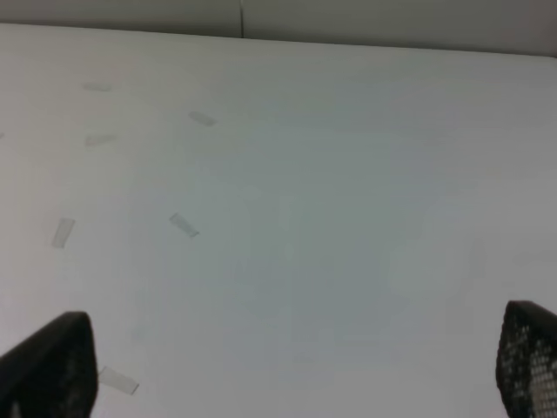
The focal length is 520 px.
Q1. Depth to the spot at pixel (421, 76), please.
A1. About 621 millimetres from the camera.

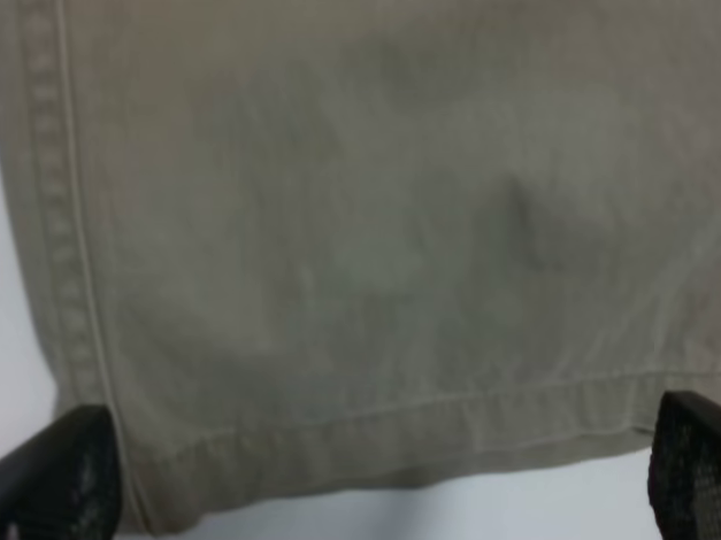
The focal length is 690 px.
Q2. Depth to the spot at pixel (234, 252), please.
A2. About 159 millimetres from the camera.

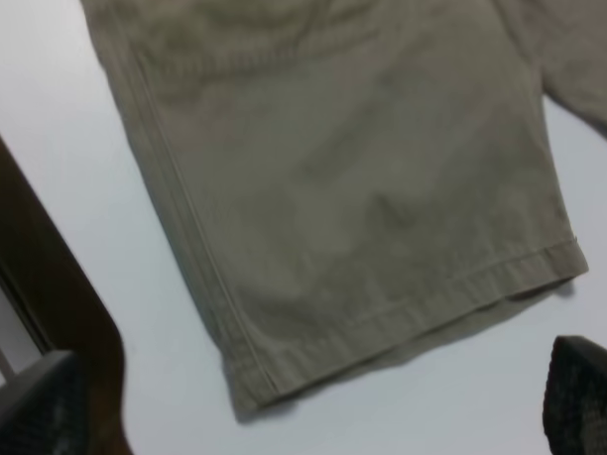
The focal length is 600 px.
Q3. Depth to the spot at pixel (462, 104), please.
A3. About 366 millimetres from the camera.

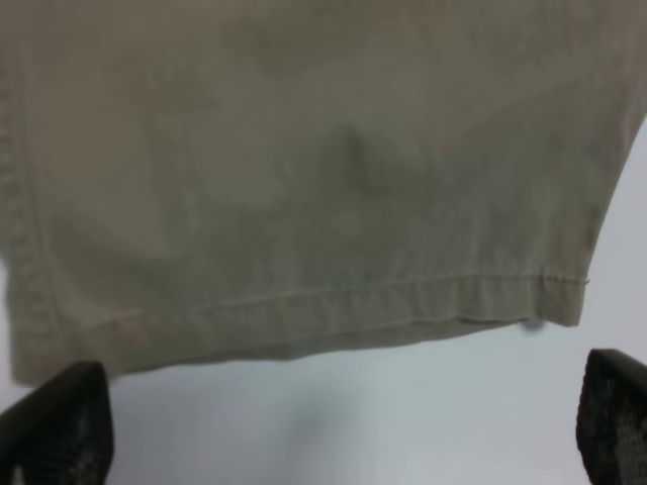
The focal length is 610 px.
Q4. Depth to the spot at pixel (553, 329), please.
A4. About 283 millimetres from the camera.

